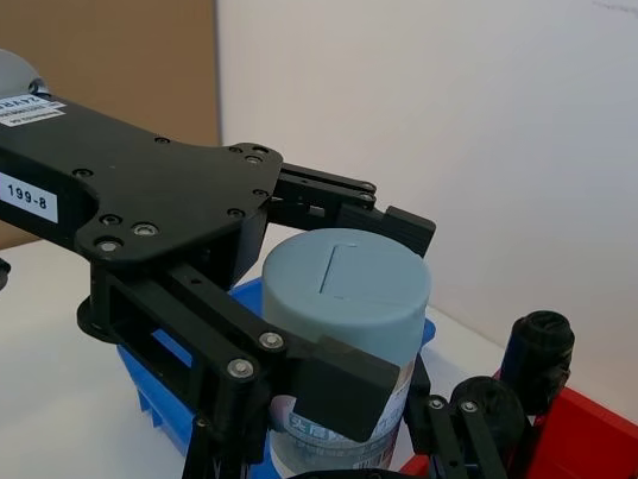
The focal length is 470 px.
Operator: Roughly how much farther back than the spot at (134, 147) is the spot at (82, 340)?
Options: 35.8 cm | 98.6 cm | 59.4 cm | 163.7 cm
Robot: 35.8 cm
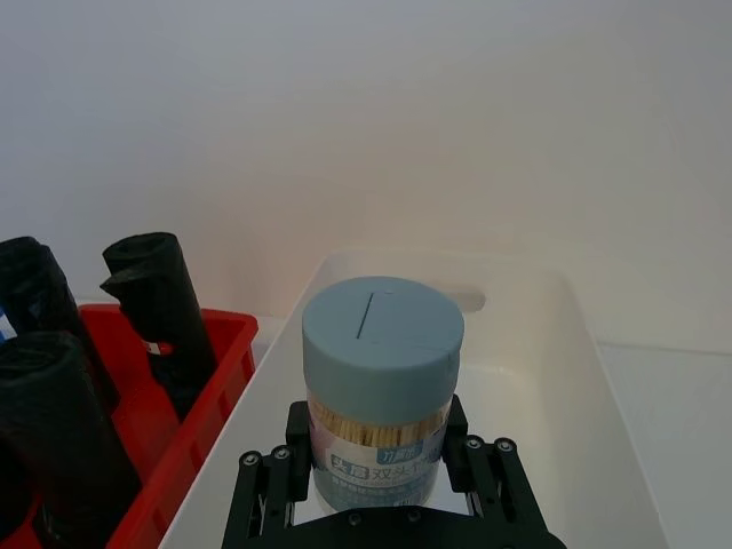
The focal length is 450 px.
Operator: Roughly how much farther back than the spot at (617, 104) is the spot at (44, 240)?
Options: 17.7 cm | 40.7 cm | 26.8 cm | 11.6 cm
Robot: 17.7 cm
